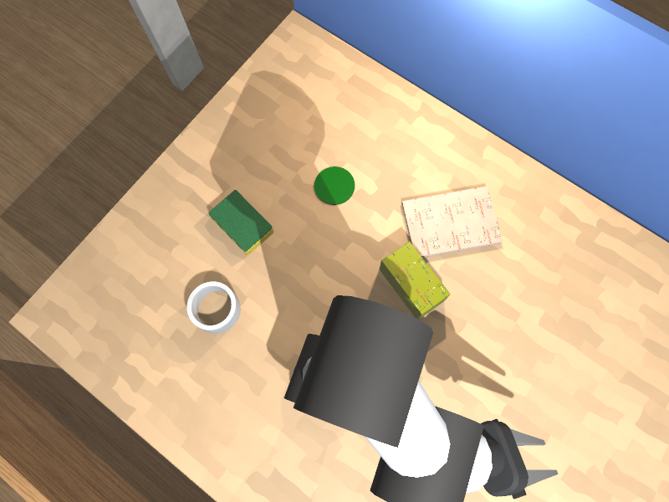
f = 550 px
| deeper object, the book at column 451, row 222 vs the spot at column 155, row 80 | spot at column 155, row 80 |
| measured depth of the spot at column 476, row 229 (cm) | 109.9 |
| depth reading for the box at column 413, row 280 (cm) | 101.9 |
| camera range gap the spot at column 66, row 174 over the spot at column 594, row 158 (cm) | 108.9 |
